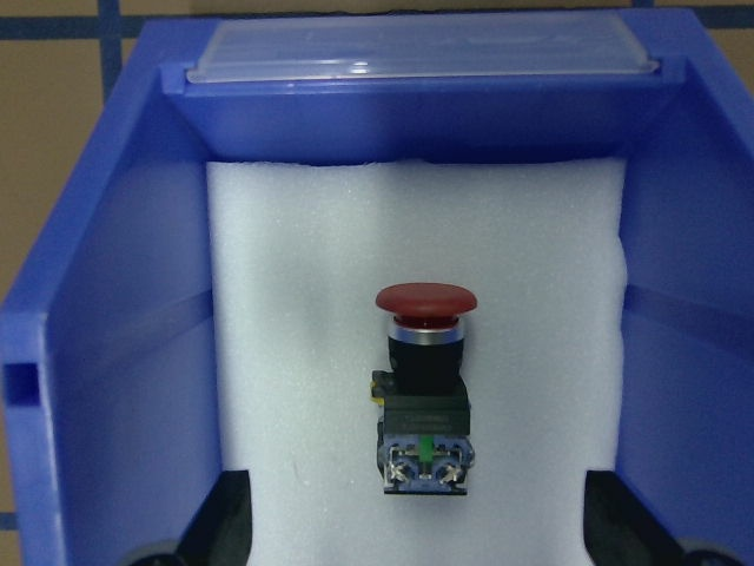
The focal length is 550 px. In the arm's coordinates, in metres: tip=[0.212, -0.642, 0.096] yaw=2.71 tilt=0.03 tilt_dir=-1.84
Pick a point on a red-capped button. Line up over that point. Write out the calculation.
Red-capped button: at (422, 305)
Going straight down, the gripper lands at: (414, 429)
Offset right in the image: about 0.004 m
Offset up in the image: about 0.047 m
Image right, in the arm's axes = (cos(yaw), sin(yaw)) = (cos(2.71), sin(2.71)) = (-0.908, 0.418)
Image up, in the arm's axes = (-sin(yaw), cos(yaw)) = (-0.418, -0.908)
Move = offset right * image right + offset up * image up = 0.004 * (-0.908, 0.418) + 0.047 * (-0.418, -0.908) = (-0.023, -0.041) m
Target = tip + move = (0.212, -0.642) + (-0.023, -0.041) = (0.189, -0.683) m
Length of the move = sqrt((-0.023)^2 + (-0.041)^2) = 0.047 m
Lined up before the move (within 0.02 m)? 0.047 >= 0.02, so no
